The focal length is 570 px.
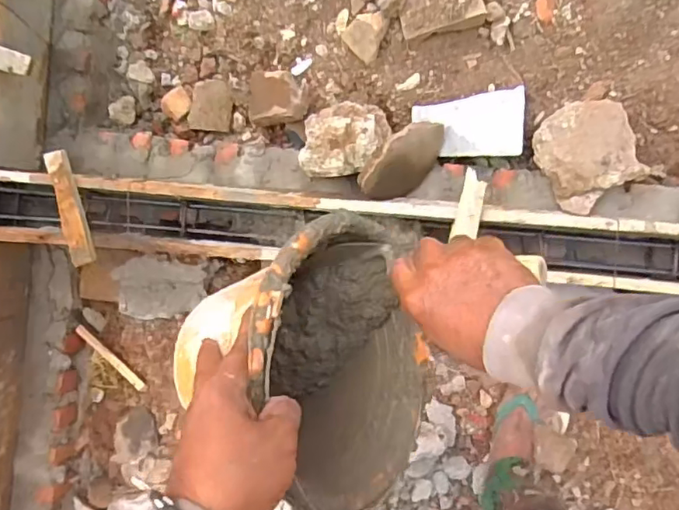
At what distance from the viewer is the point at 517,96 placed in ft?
3.32

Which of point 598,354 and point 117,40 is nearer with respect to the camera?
point 598,354

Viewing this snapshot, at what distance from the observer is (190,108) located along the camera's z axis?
45.73 inches

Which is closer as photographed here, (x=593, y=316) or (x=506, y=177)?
(x=593, y=316)

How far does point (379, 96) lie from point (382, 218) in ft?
1.01

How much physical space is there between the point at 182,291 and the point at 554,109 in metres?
0.78

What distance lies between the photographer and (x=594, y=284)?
88.9 centimetres

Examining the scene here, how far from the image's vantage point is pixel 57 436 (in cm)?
119.8

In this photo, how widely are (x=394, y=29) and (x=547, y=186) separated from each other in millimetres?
403

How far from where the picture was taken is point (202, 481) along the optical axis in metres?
0.33

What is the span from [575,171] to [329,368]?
0.64 metres

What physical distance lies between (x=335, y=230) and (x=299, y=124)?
0.63 m

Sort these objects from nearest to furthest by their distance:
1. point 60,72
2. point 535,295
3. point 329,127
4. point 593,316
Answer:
point 593,316 < point 535,295 < point 329,127 < point 60,72

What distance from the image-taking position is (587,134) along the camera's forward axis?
994mm

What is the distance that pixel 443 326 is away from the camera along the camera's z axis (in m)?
0.45

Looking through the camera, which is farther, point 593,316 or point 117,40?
point 117,40

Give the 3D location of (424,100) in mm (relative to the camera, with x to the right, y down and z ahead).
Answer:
(165, -300, 1108)

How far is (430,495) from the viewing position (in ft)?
3.56

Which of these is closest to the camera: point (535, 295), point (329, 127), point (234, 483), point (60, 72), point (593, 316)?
point (234, 483)

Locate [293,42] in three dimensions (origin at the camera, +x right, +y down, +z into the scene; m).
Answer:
(-0.091, -0.418, 1.121)

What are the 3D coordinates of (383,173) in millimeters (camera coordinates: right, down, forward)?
(76, -140, 982)

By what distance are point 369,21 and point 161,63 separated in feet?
1.46

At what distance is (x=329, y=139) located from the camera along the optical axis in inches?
39.59
